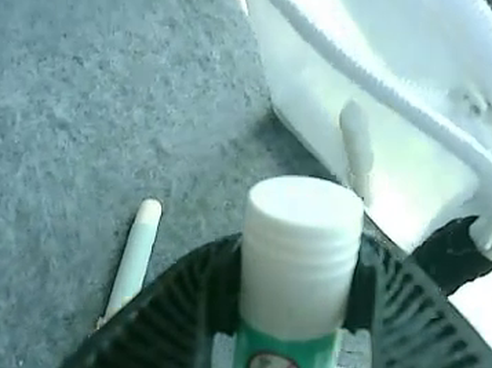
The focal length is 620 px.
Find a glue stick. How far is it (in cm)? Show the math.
Pixel: (303, 221)
Edge pixels: (240, 315), (338, 328)
Span in pixels = √((338 - 240)² + (328 - 315)²) = 99 px
Physical span ≈ 1.9 cm
Depth = focal length × physical span / span in pixels = 620 × 1.9 / 99 = 11.9 cm
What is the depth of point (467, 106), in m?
0.153
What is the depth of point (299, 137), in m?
0.360
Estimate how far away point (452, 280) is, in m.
0.169
